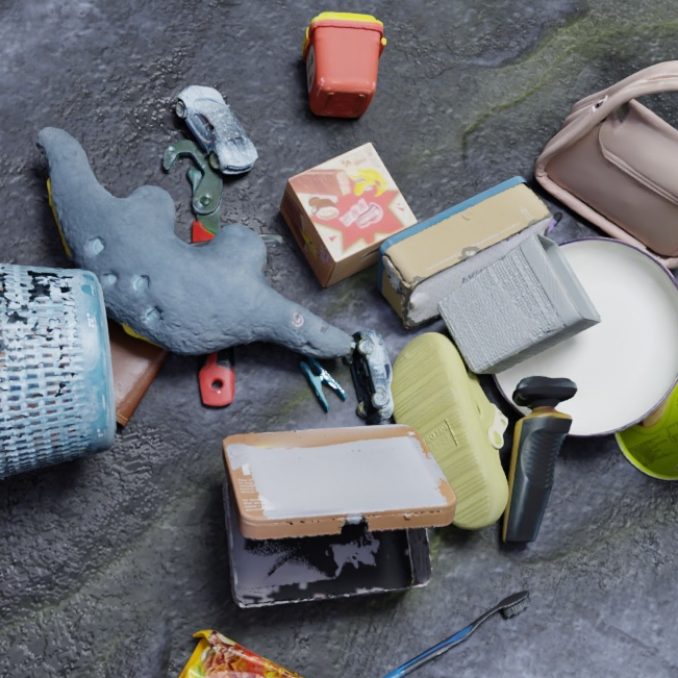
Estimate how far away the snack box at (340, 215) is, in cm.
93.0
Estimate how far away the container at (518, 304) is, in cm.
88.5
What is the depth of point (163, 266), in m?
0.824
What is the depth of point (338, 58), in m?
0.923
